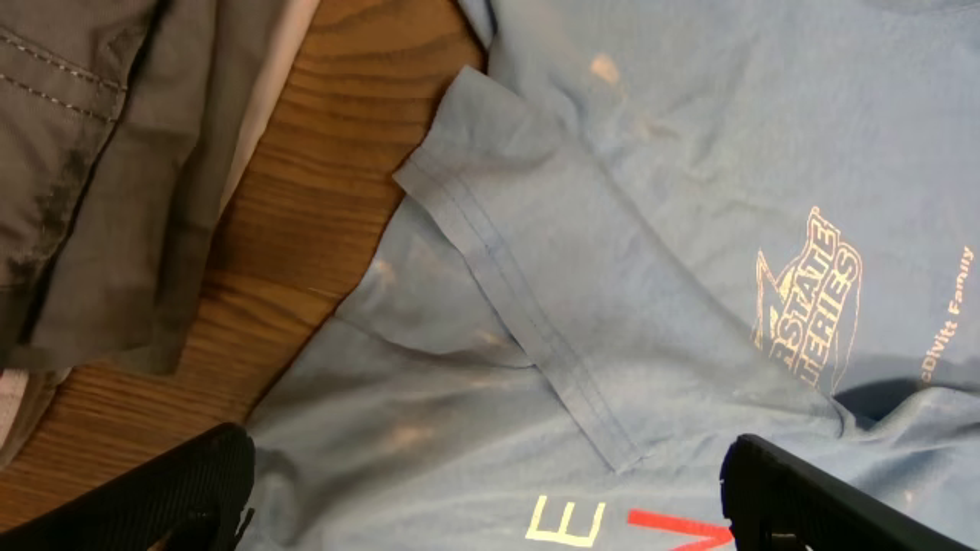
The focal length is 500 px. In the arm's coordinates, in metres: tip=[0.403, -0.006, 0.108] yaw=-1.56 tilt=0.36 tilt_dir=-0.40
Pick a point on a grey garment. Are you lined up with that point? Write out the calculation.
Grey garment: at (117, 300)
Spot straight below the gripper: (448, 322)
Gap right in the image ≈ -0.092 m
Gap up in the image ≈ 0.021 m
Image right, in the arm's axes = (cos(yaw), sin(yaw)) = (cos(-1.56), sin(-1.56)) = (0.011, -1.000)
Image up, in the arm's axes = (-sin(yaw), cos(yaw)) = (1.000, 0.011)
Move = gap right × image right + gap up × image up = -0.092 × (0.011, -1.000) + 0.021 × (1.000, 0.011) = (0.020, 0.092) m
Target = tip + move = (0.403, -0.006) + (0.020, 0.092) = (0.423, 0.086) m
Distance to move = √(0.020² + 0.092²) = 0.094 m
Lined up (within 0.02 m)? 0.094 ≥ 0.02, so no
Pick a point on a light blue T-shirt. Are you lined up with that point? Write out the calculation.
Light blue T-shirt: at (676, 262)
Spot straight below the gripper: (448, 322)
Gap right in the image ≈ 0.099 m
Gap up in the image ≈ 0.025 m
Image right, in the arm's axes = (cos(yaw), sin(yaw)) = (cos(-1.56), sin(-1.56)) = (0.011, -1.000)
Image up, in the arm's axes = (-sin(yaw), cos(yaw)) = (1.000, 0.011)
Move = gap right × image right + gap up × image up = 0.099 × (0.011, -1.000) + 0.025 × (1.000, 0.011) = (0.026, -0.099) m
Target = tip + move = (0.403, -0.006) + (0.026, -0.099) = (0.429, -0.105) m
Distance to move = √(0.026² + (-0.099)²) = 0.102 m
Lined up (within 0.02 m)? 0.102 ≥ 0.02, so no
